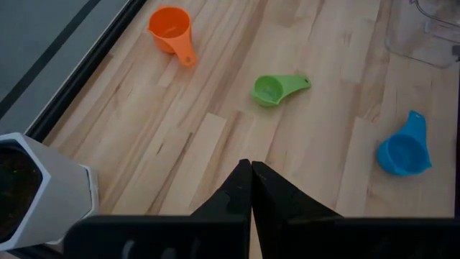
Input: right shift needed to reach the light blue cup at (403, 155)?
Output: yes
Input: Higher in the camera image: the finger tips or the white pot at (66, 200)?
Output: the finger tips
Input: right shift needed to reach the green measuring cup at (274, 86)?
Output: yes
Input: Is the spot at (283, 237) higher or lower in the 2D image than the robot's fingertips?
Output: lower
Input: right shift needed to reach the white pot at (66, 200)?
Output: no
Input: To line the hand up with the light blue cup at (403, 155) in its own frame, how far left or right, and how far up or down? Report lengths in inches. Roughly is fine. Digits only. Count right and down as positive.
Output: [+12, +5]
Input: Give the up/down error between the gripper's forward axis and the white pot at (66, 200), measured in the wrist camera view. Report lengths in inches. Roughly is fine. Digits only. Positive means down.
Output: +5
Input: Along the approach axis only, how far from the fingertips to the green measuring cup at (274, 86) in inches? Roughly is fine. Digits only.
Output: 14
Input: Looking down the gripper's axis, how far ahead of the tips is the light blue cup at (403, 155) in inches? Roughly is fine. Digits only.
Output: 11
